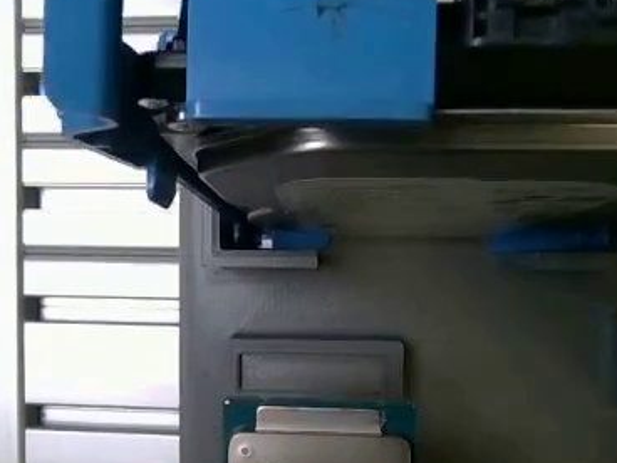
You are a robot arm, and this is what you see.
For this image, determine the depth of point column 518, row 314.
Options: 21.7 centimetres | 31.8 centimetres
21.7 centimetres
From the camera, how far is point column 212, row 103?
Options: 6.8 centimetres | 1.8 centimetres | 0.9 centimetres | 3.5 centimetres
6.8 centimetres
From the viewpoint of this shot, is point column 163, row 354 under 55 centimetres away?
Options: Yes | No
Yes
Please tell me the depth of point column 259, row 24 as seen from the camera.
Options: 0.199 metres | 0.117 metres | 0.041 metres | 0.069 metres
0.069 metres
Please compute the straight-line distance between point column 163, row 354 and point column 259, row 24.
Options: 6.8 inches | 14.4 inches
6.8 inches
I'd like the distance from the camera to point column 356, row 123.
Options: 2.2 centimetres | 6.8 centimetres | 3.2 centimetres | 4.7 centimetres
6.8 centimetres
